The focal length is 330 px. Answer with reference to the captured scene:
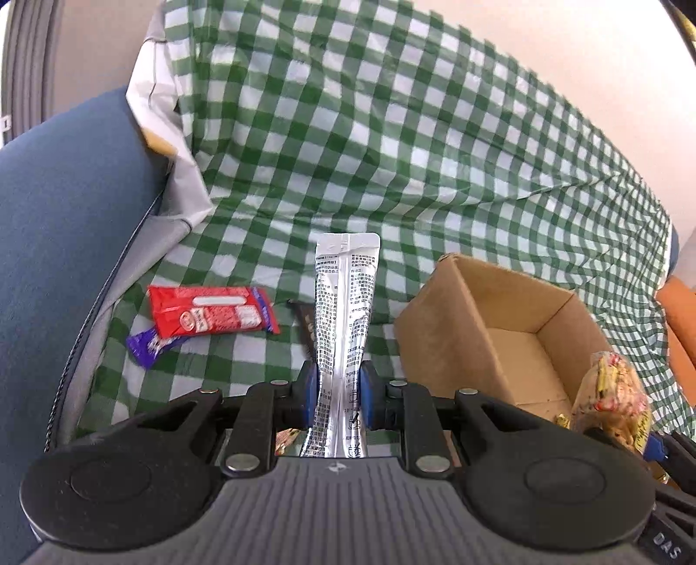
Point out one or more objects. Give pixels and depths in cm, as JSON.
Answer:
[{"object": "silver sachet", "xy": [343, 313], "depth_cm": 15.9}, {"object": "green checked cloth", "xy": [391, 152], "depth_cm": 49.2}]

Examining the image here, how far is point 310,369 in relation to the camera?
12.0 centimetres

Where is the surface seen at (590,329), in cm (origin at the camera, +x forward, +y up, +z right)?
(38.2, -6.0, 38.4)

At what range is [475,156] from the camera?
53.4 cm

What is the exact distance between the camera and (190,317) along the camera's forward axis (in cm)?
28.3

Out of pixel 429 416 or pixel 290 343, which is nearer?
pixel 429 416

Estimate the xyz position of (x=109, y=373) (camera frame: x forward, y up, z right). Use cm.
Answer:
(21.3, -6.9, -19.1)

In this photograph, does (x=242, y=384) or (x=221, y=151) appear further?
(x=221, y=151)

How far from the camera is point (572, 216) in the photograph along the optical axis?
24.78 inches

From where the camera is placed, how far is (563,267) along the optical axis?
2.028 feet

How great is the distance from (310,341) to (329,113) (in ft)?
1.065

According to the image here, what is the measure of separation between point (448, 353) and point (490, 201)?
16.35 inches

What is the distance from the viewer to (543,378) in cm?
40.6

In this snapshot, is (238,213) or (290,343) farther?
(238,213)

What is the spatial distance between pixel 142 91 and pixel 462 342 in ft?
1.525

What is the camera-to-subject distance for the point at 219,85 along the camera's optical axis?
37.1 cm

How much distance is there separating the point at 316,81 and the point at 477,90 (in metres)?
0.302

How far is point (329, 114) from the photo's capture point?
424 millimetres
